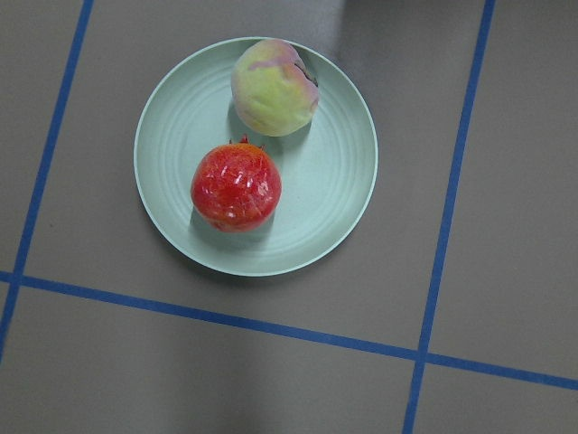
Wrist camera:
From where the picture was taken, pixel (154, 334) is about forty-one centimetres away.
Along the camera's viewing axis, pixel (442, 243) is forty-two centimetres out.
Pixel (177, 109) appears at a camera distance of forty-one centimetres.
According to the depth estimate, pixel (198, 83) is forty-one centimetres from the camera.
